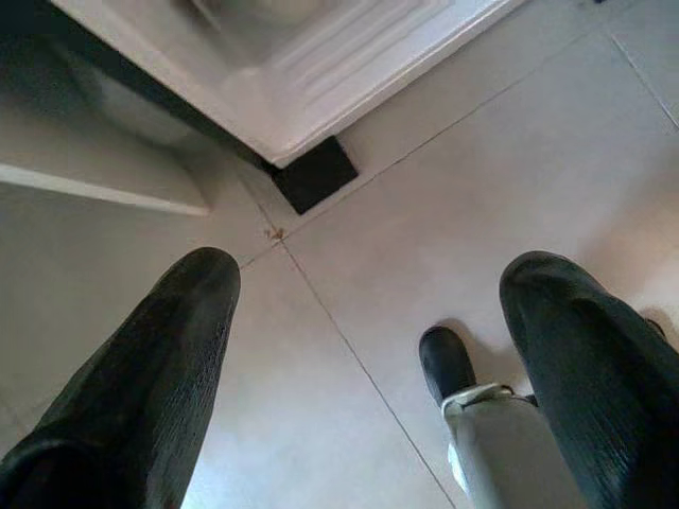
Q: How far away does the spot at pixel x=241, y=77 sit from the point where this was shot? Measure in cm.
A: 51.4cm
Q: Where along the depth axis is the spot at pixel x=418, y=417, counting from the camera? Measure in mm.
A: 642mm
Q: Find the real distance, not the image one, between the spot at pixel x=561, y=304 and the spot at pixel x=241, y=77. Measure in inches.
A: 20.2in
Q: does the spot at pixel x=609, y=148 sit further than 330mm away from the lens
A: yes
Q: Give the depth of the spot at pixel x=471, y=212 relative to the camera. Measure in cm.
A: 63.5cm
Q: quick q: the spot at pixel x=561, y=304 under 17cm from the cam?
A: yes
